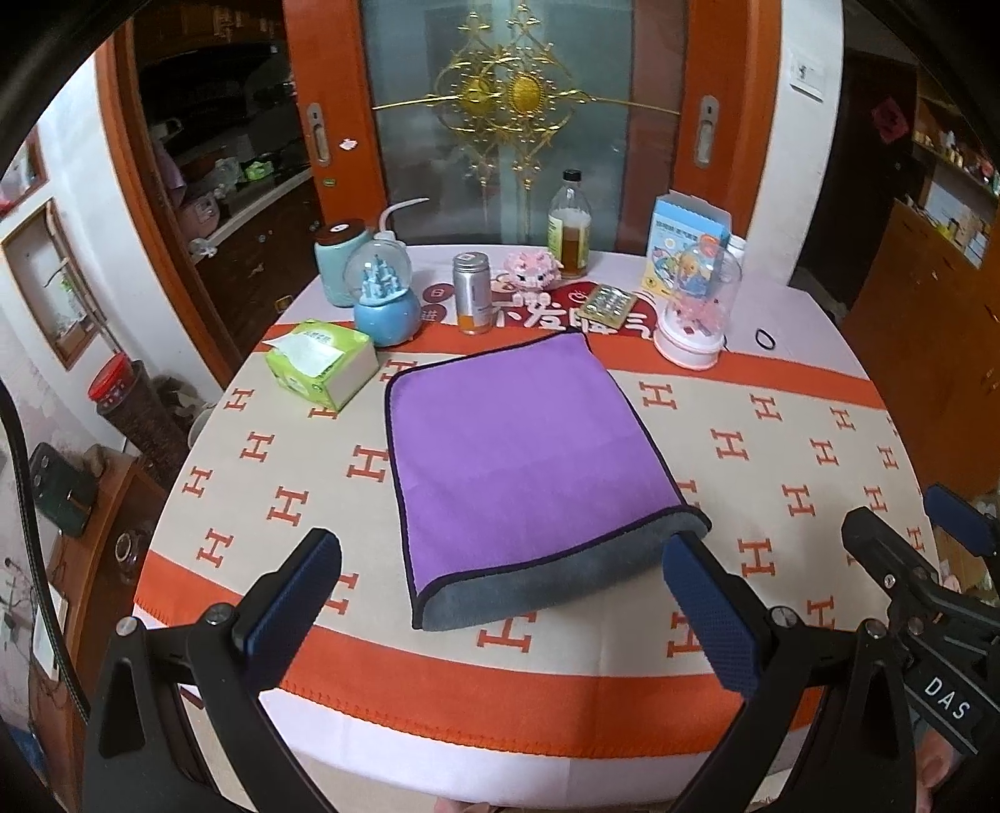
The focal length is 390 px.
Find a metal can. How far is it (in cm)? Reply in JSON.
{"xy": [472, 301], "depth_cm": 51.2}
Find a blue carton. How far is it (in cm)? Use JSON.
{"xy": [685, 232], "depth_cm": 50.5}
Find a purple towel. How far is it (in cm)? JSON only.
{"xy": [519, 451], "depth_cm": 41.8}
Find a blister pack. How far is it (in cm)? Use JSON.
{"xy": [607, 307], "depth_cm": 58.5}
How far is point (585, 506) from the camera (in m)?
0.373
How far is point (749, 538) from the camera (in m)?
0.338
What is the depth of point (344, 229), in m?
0.545
